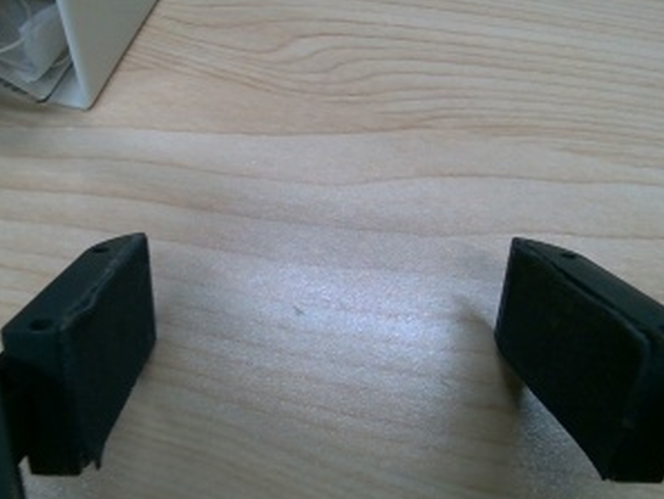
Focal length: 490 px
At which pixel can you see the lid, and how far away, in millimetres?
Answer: no lid in view
